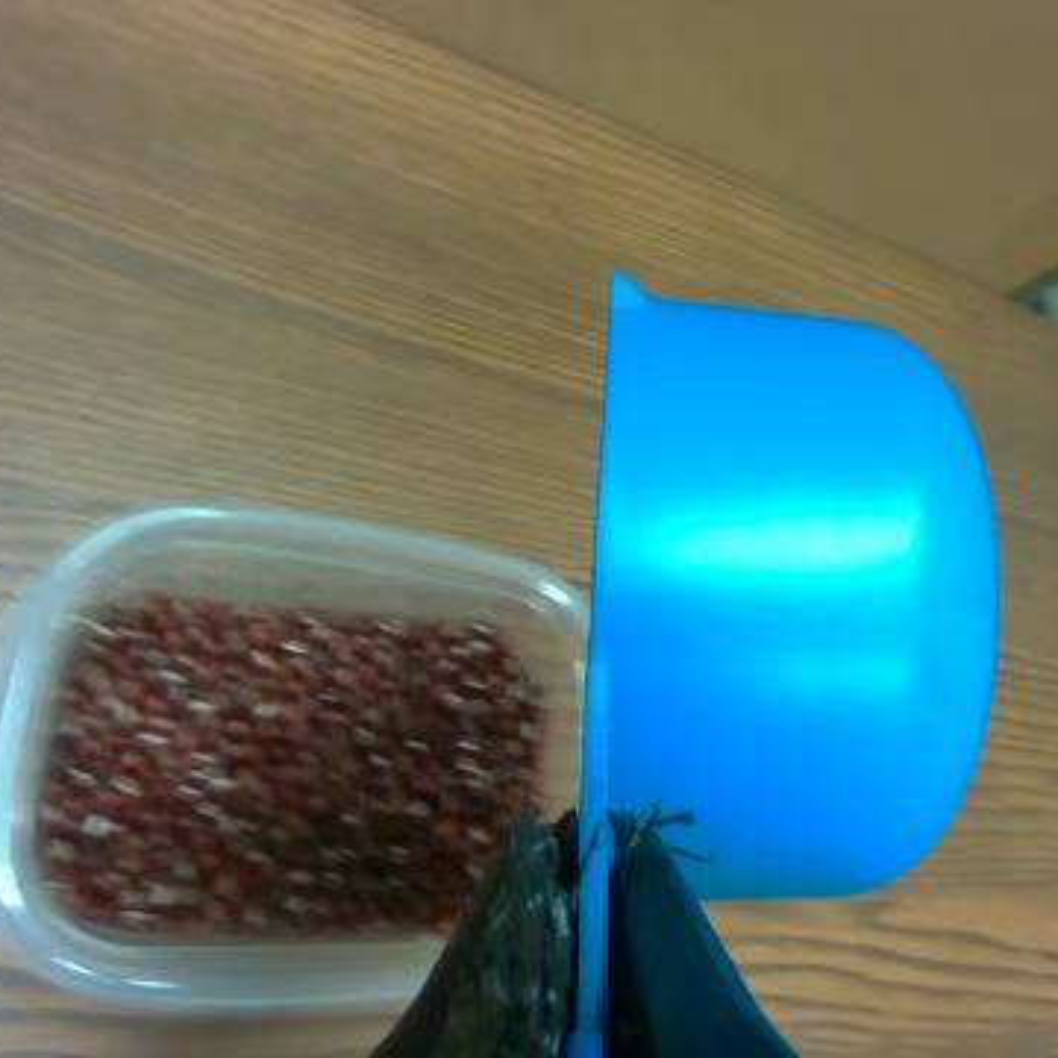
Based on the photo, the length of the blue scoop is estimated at 7 cm.
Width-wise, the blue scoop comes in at 4 cm.
